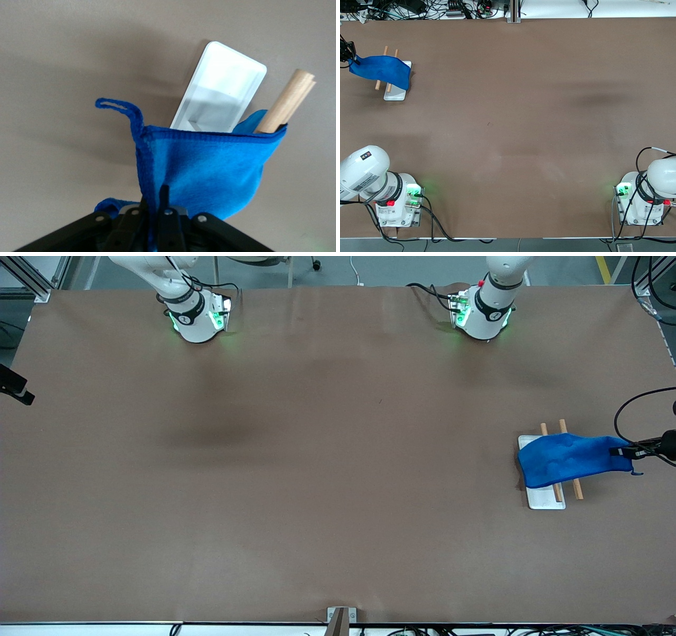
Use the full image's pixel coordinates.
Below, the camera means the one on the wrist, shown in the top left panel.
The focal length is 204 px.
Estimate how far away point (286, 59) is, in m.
0.320
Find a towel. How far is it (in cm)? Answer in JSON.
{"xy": [210, 168], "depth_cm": 16.8}
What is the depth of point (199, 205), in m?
0.174
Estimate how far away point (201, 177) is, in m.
0.167
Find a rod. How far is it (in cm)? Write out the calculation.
Position in the image: (285, 102)
Edge pixels: (267, 132), (308, 72)
Size in the image = √((308 - 267)² + (132 - 72)²) = 73 px
Real size ≈ 6.2 cm
Depth = focal length · real size / size in the image = 204 · 6.2 / 73 = 17.3 cm
